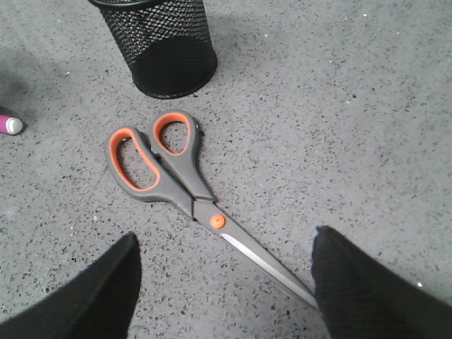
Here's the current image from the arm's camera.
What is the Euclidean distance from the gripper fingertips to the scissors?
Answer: Approx. 14 cm
